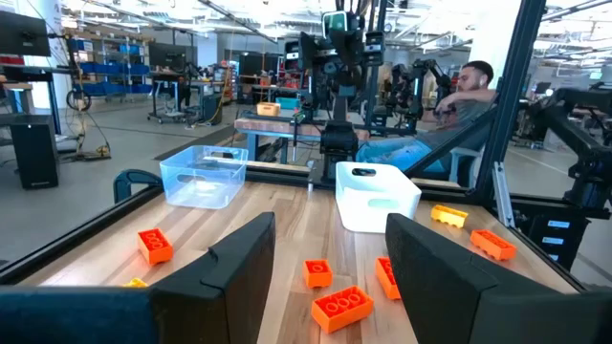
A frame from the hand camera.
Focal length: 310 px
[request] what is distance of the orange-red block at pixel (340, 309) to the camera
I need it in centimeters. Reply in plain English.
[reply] The range from the camera to the orange-red block at pixel (340, 309) is 34.7 centimetres.
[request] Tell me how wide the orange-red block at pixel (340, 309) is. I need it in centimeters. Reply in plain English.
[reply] The width across the orange-red block at pixel (340, 309) works out to 3.7 centimetres.
